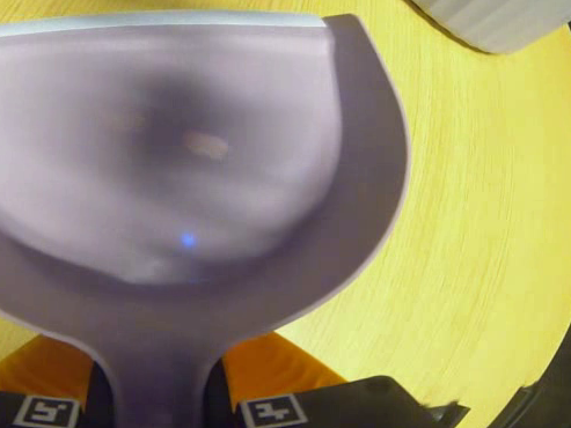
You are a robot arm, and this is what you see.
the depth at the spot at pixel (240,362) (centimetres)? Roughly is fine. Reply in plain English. 11 centimetres, roughly.
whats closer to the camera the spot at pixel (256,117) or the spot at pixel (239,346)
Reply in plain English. That would be the spot at pixel (239,346).
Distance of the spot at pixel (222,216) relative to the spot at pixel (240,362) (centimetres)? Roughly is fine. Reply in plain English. Approximately 7 centimetres.
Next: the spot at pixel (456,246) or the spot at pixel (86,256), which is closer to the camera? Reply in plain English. Going with the spot at pixel (86,256).
